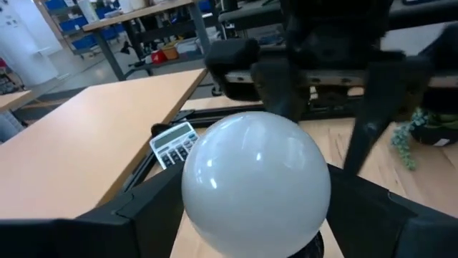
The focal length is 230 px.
Distance from the claw tips to the bulb is estimated at 3 centimetres.
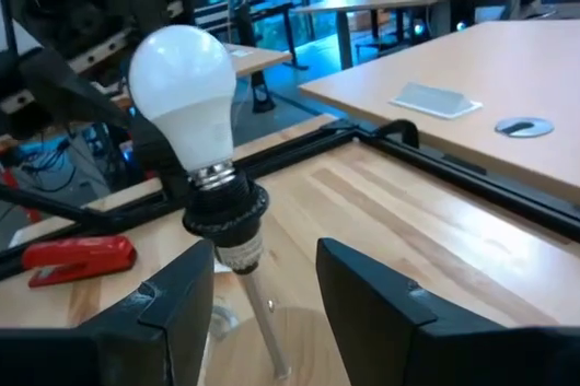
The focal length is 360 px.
Distance from the claw tips to the bulb located at x=183, y=71 is estimated at 11 centimetres.
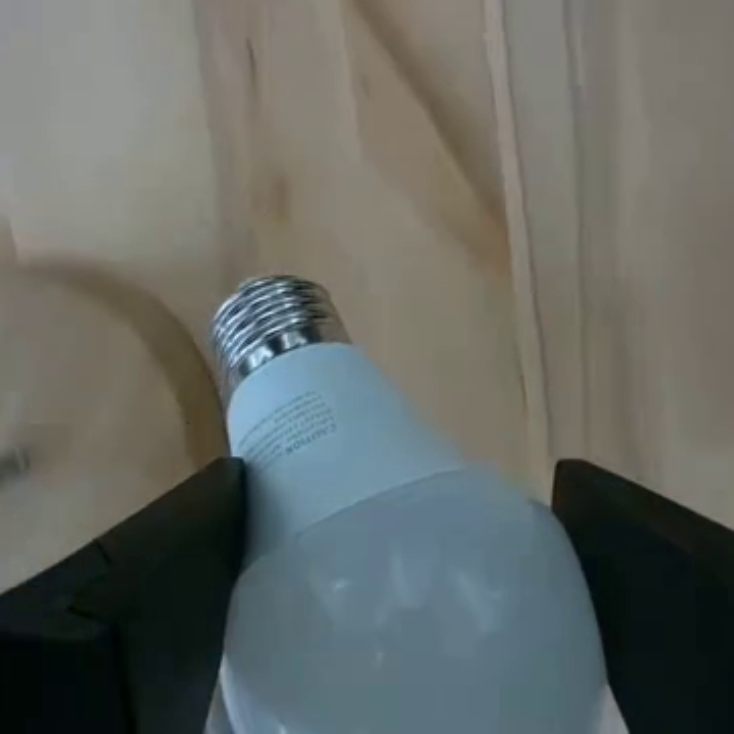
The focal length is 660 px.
Distance from the claw tips to the bulb is estimated at 3 centimetres.
